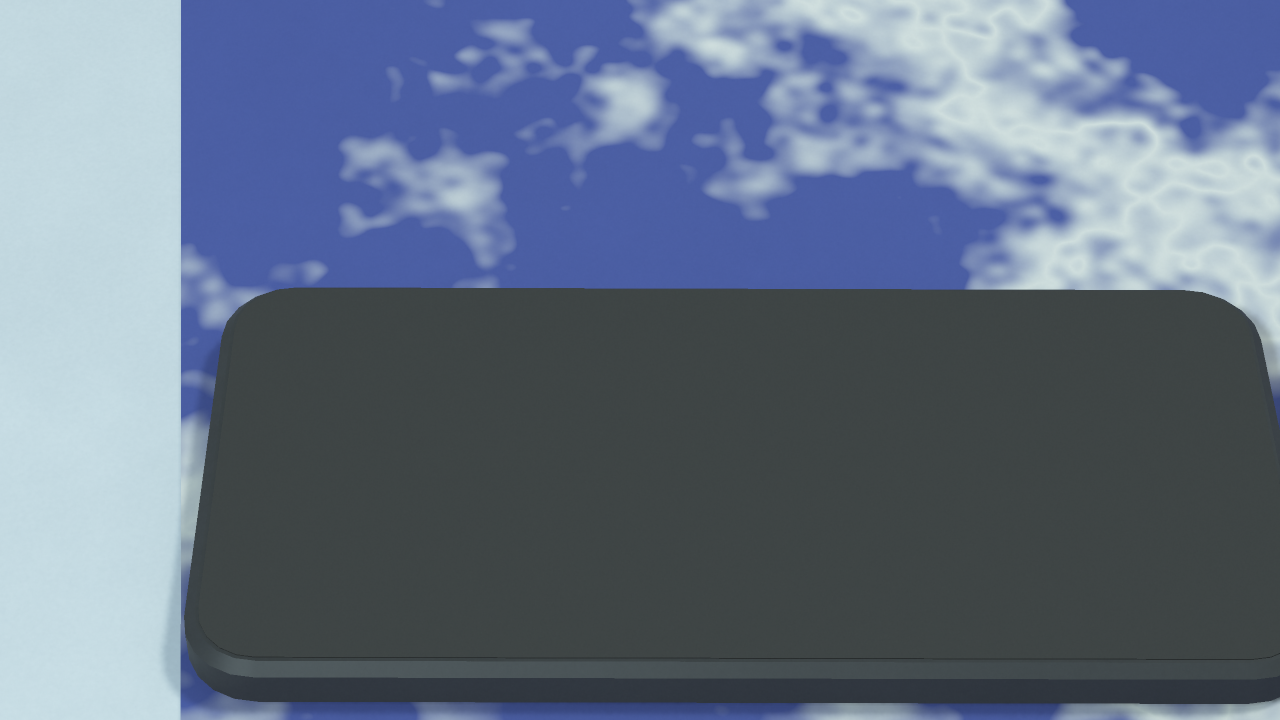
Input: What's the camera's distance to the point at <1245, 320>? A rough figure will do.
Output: Close to 43 centimetres.
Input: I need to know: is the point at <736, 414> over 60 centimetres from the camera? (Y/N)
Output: N.
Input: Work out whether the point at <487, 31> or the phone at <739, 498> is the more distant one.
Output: That's the point at <487, 31>.
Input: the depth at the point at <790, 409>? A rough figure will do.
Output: That's 41 centimetres.
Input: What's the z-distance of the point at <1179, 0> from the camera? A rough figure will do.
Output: I'd say 49 centimetres.
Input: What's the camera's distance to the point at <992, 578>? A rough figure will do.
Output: Depth: 39 centimetres.
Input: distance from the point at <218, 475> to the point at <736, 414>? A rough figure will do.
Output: It's about 7 centimetres.
